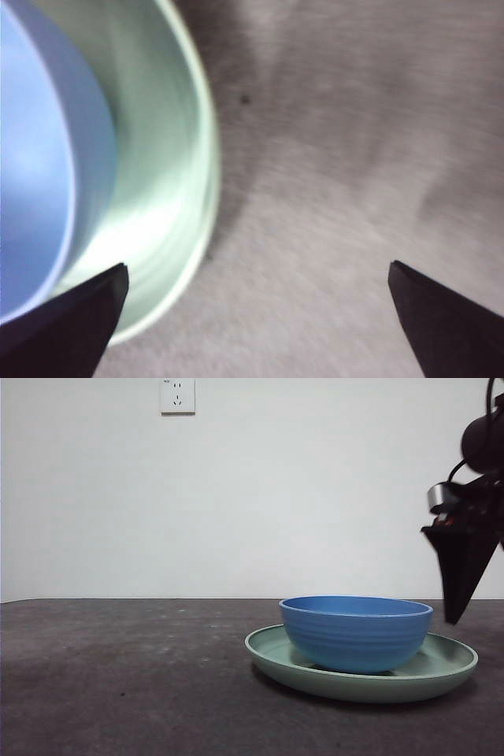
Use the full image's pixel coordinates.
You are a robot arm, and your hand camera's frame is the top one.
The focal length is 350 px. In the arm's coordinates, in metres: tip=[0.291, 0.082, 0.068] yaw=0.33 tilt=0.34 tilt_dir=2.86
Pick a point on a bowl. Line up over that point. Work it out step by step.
Bowl: pixel (35, 174)
Going straight down, the gripper lands at: (285, 237)
Offset right in the image ≈ -0.124 m
Offset up in the image ≈ 0.024 m
Image right, in the arm's axes = (cos(yaw), sin(yaw)) = (cos(0.33), sin(0.33)) = (0.946, 0.324)
Image up, in the arm's axes = (-sin(yaw), cos(yaw)) = (-0.324, 0.946)
Move = offset right × image right + offset up × image up = -0.124 × (0.946, 0.324) + 0.024 × (-0.324, 0.946) = (-0.125, -0.017) m
Target = tip + move = (0.291, 0.082) + (-0.125, -0.017) = (0.166, 0.065) m
Length of the move = √((-0.125)² + (-0.017)²) = 0.126 m
Lined up before moving (within 0.02 m)? 0.126 ≥ 0.02, so no
